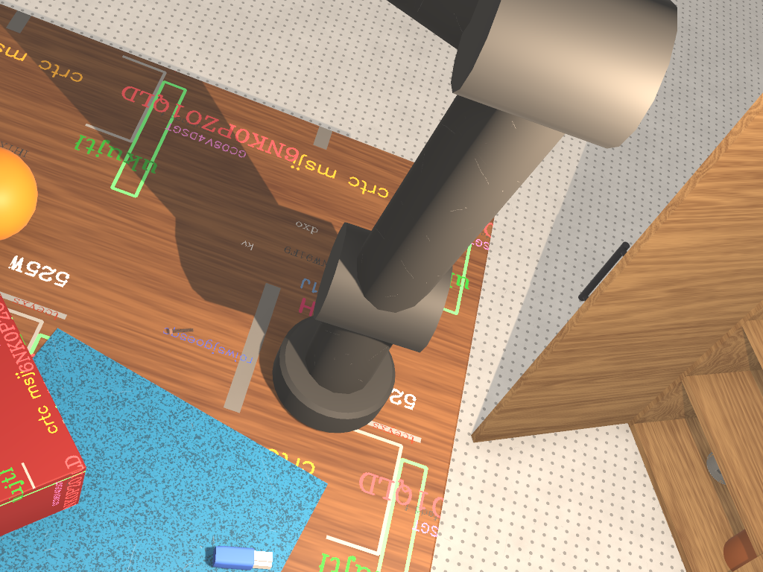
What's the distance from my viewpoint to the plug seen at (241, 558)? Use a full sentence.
The plug seen at (241, 558) sits 84 cm from the camera.
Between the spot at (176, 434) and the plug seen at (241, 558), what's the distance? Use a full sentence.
A straight line from the spot at (176, 434) to the plug seen at (241, 558) would be 12 cm long.
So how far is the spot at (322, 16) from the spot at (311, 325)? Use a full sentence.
The direct distance between the spot at (322, 16) and the spot at (311, 325) works out to 147 cm.
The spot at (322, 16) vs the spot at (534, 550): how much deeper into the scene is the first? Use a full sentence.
The depth gap between the spot at (534, 550) and the farther spot at (322, 16) is 55 cm.
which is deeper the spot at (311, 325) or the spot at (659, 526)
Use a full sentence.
Ranking the spot at (311, 325) and the spot at (659, 526) by depth, the farther comes out as the spot at (659, 526).
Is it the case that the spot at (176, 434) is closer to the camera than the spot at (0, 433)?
no
